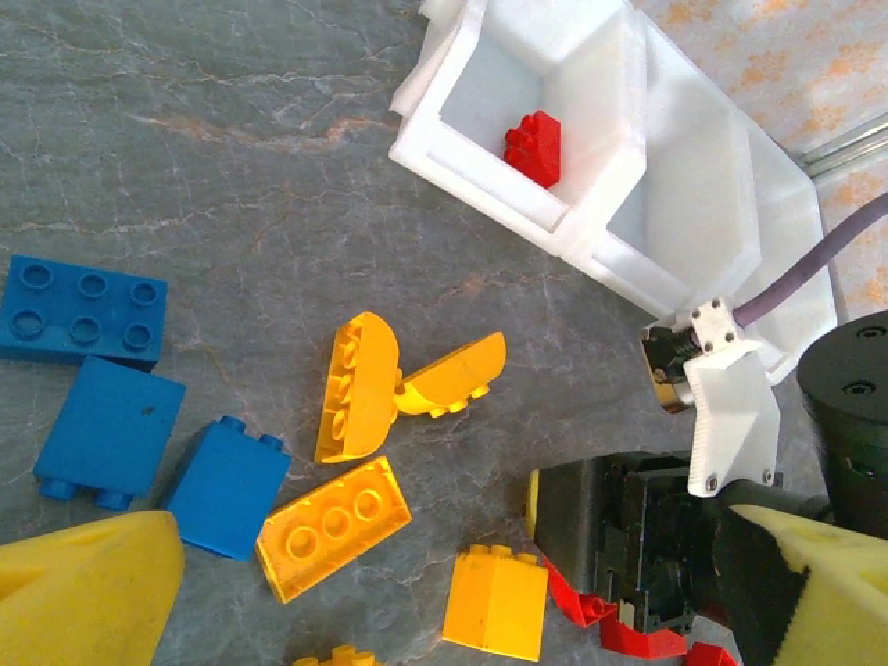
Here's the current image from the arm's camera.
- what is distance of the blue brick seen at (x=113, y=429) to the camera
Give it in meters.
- About 0.172 m from the camera.
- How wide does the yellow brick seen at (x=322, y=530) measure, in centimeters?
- Looks like 3.2 cm.
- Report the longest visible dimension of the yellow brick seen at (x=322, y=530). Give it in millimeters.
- My estimate is 64 mm.
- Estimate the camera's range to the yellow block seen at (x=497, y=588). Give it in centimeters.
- 23.6 cm, roughly.
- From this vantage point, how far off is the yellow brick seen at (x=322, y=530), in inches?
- That's 8.7 in.
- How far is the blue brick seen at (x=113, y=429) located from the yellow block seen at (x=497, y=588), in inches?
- It's about 6.5 in.
